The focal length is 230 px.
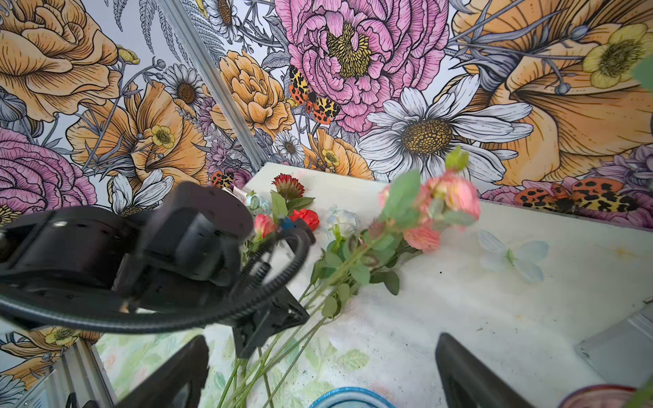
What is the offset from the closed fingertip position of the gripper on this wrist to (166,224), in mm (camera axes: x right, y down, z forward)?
(-122, -42, 85)

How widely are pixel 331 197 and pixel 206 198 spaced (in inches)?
19.37

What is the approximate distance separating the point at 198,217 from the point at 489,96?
474 millimetres

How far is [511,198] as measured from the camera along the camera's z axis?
487 mm

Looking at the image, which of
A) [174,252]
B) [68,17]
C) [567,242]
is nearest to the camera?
[174,252]

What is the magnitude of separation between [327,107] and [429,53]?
25.5cm

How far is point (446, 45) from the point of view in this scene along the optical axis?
1.225 feet

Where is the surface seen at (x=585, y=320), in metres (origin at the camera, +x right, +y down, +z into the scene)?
(0.381, 0.142, 0.328)

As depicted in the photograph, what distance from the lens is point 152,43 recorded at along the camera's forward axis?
0.580 m

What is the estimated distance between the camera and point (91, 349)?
55.6 centimetres

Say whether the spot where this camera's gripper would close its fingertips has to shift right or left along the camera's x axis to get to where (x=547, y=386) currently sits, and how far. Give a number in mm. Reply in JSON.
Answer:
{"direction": "right", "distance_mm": 296}

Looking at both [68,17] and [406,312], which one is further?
[68,17]

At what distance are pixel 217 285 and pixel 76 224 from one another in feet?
0.387

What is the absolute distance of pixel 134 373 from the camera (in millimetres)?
479

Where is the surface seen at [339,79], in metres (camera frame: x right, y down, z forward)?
(0.043, -0.280, 0.513)

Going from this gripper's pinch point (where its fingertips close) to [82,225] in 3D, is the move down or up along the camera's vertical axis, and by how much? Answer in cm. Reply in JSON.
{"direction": "up", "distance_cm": 4.2}

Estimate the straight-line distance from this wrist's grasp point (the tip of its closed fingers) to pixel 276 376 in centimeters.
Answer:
37.7

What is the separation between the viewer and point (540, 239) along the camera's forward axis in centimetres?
41.7

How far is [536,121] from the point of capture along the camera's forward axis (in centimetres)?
37.4

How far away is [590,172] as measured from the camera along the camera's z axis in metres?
0.380

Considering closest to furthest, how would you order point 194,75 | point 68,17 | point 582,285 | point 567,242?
point 582,285 → point 567,242 → point 68,17 → point 194,75

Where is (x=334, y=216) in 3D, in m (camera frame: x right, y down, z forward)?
(0.034, 0.007, 0.542)

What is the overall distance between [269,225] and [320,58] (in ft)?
1.262

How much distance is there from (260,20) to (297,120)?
229 millimetres

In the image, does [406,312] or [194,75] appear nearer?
[406,312]

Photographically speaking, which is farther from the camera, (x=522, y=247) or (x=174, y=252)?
(x=522, y=247)

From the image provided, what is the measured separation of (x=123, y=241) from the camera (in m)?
0.202
